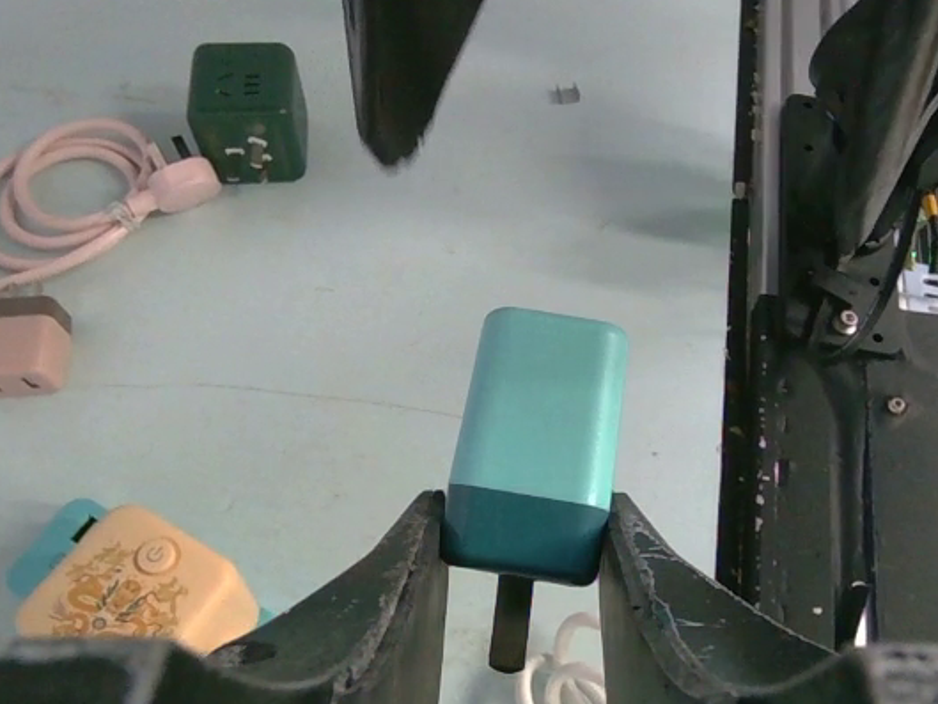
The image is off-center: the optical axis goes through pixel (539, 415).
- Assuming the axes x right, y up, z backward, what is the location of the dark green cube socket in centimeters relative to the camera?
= (-15.9, 16.3, -41.4)
